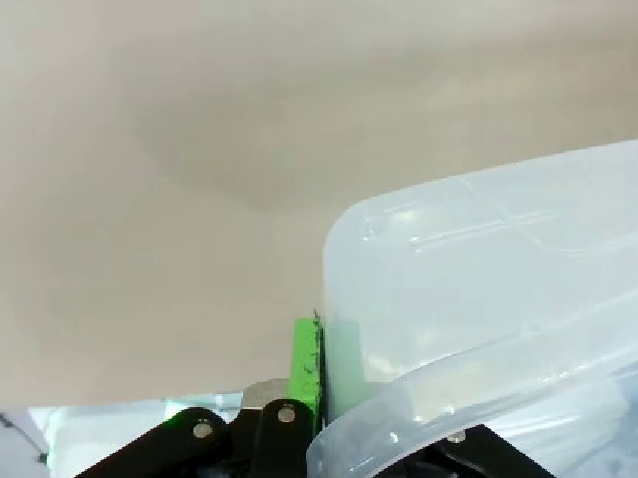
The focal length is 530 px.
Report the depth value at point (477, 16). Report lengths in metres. 0.289
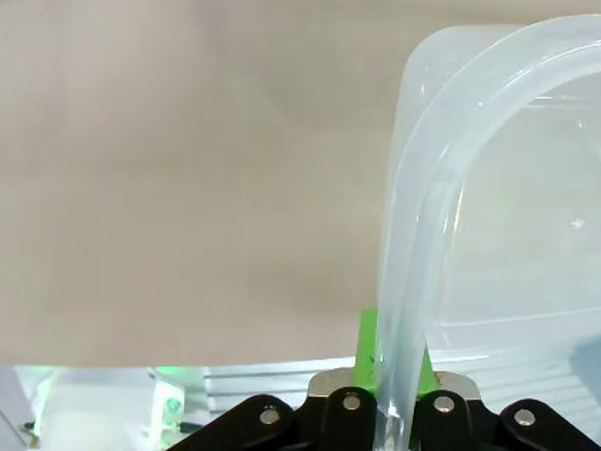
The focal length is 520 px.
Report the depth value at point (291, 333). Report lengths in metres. 0.394
